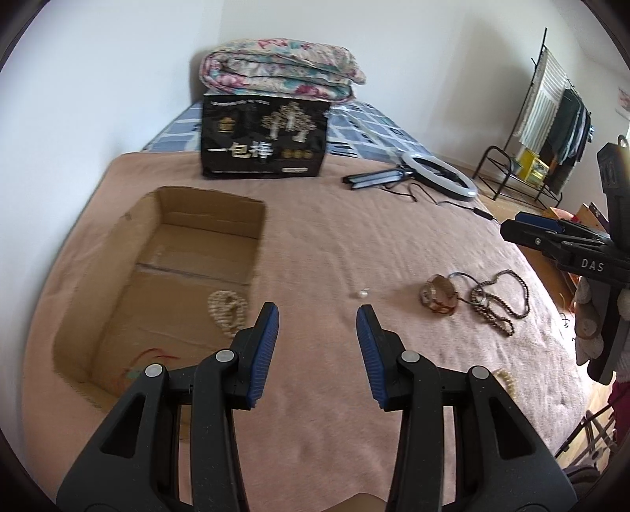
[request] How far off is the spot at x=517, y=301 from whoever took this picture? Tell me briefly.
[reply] 0.33 metres or so.
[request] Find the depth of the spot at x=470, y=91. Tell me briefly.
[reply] Around 1.34 metres.
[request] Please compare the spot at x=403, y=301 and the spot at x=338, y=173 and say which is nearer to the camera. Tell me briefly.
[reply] It looks like the spot at x=403, y=301 is nearer.
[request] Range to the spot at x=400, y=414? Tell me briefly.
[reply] Roughly 0.19 metres.
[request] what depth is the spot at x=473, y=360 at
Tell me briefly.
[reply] It's 0.24 metres away.
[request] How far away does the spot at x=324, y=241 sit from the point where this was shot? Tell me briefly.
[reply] 0.34 metres, roughly.
